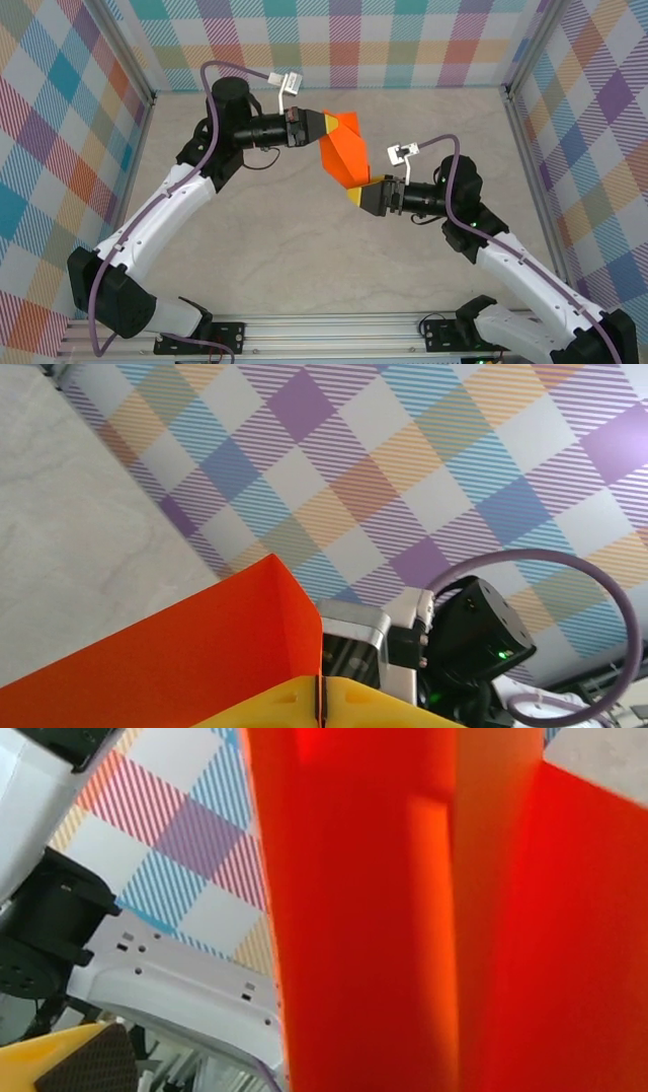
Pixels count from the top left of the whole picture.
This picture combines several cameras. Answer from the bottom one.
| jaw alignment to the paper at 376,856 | left by 0.00 m and up by 0.05 m |
